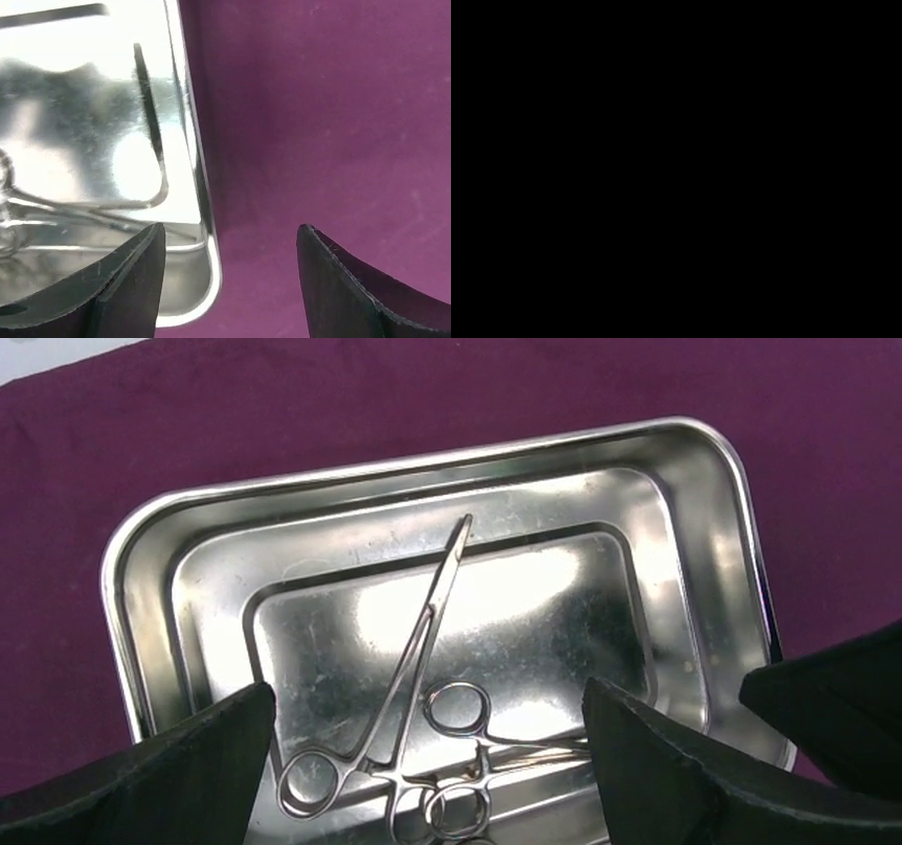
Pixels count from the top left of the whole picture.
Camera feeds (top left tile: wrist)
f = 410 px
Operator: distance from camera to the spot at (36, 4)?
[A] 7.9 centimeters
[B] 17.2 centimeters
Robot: B
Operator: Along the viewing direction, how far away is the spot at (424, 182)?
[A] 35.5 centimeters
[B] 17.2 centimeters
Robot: B
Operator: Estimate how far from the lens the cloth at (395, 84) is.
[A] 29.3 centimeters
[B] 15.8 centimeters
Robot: B
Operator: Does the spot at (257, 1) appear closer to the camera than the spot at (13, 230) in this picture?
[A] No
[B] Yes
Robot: B
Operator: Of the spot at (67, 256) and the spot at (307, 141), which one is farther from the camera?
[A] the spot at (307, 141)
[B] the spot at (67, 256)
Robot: B
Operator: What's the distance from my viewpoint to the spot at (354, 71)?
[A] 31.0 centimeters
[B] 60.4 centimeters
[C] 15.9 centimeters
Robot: C
